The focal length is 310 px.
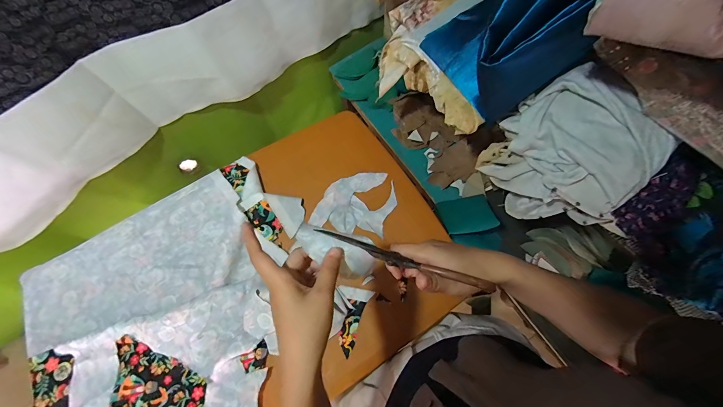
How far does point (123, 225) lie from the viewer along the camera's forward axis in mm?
615

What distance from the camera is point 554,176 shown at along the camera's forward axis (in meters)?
0.407

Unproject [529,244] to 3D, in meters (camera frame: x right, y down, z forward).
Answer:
(0.356, 0.086, 0.650)

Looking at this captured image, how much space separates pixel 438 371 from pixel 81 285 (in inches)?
25.63

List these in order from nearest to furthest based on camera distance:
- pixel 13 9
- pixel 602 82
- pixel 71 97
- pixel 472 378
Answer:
pixel 472 378 → pixel 602 82 → pixel 13 9 → pixel 71 97

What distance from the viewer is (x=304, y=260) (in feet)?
1.029

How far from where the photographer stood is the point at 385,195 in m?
0.617

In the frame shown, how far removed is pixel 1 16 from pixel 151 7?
0.656ft

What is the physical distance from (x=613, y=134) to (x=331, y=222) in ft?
1.483

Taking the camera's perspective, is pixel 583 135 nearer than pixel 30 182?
Yes

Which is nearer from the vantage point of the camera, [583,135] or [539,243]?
[583,135]

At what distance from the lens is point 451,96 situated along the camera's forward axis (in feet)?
1.604

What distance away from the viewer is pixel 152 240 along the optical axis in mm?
602

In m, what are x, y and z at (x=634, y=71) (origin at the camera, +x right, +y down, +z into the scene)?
(0.324, -0.156, 0.364)

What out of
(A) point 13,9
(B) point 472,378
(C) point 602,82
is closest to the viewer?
(B) point 472,378

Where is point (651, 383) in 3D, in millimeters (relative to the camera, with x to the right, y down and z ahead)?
(289, 179, 306)

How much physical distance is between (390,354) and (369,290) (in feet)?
0.364

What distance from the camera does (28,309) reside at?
0.557 meters

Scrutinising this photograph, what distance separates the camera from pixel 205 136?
91.1 cm

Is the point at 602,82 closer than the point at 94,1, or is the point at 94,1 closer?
the point at 602,82

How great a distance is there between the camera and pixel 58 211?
726 mm

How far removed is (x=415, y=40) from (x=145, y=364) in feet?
2.328

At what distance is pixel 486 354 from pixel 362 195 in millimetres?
369
